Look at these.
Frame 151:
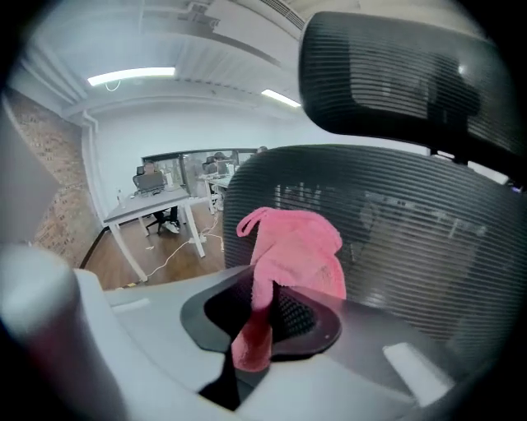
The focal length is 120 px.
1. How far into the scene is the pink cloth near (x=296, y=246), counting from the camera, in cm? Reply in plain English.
It's roughly 10 centimetres from the lens.
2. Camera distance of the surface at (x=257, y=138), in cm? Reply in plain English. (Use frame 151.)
Its depth is about 373 centimetres.
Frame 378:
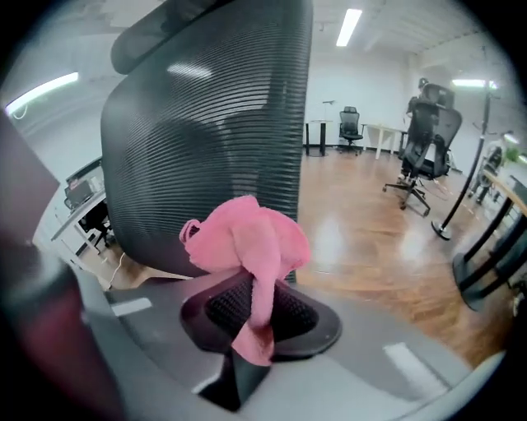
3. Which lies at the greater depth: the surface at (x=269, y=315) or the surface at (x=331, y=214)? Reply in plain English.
The surface at (x=331, y=214) is farther.
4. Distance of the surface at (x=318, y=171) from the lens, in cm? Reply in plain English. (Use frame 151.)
The surface at (x=318, y=171) sits about 9 centimetres away.
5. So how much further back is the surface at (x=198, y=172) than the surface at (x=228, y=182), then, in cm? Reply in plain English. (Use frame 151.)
Approximately 149 centimetres.
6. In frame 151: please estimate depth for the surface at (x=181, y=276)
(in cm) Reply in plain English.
The camera is 102 centimetres from the surface at (x=181, y=276).
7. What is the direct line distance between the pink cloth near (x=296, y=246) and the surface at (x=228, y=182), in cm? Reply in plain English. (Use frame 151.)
Approximately 155 centimetres.
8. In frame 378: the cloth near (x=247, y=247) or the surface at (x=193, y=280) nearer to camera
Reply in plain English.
The nearer one is the surface at (x=193, y=280).
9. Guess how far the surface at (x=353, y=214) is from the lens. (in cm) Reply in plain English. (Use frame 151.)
Approximately 8 centimetres.
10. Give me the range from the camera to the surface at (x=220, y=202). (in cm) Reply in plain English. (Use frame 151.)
Close to 246 centimetres.
